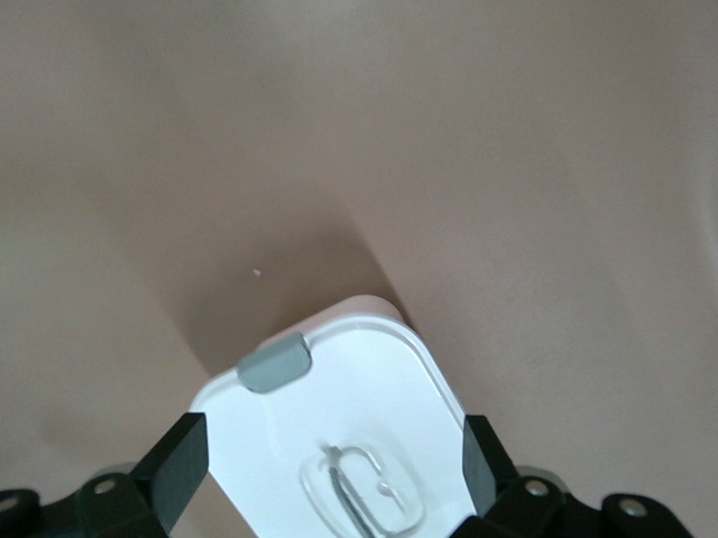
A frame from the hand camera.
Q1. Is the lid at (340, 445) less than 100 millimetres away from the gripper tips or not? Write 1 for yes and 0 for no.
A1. 0

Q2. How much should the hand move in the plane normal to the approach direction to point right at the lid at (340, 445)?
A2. 10 millimetres left / 111 millimetres down

